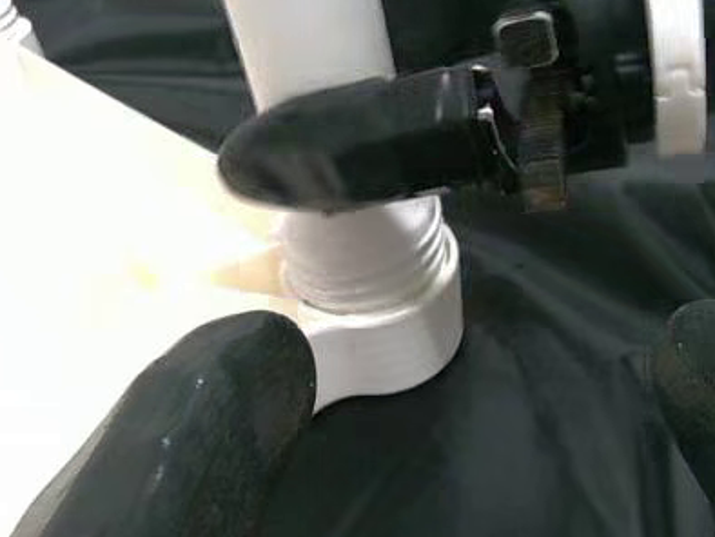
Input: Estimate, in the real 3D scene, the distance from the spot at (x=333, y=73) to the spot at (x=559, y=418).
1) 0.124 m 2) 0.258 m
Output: 1
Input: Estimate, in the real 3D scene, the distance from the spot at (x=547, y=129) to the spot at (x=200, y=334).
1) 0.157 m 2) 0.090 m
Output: 2
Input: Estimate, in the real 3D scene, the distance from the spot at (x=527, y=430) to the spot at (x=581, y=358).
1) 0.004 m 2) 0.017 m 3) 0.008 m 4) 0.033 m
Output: 4
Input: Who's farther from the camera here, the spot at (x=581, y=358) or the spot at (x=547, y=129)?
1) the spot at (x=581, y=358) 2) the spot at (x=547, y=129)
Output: 1
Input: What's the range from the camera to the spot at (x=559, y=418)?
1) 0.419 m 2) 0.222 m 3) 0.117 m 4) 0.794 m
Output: 2
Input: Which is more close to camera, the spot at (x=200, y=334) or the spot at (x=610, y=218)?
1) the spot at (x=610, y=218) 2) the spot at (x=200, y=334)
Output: 2
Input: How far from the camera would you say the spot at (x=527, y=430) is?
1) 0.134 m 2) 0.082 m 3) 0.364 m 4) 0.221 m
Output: 4
